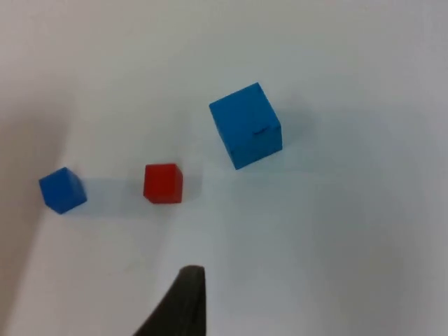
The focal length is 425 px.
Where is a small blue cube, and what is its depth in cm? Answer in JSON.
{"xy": [64, 191], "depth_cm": 39.8}
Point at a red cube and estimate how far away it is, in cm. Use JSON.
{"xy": [162, 183], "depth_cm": 38.5}
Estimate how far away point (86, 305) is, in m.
0.380
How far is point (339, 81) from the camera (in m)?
0.430
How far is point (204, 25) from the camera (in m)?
0.487
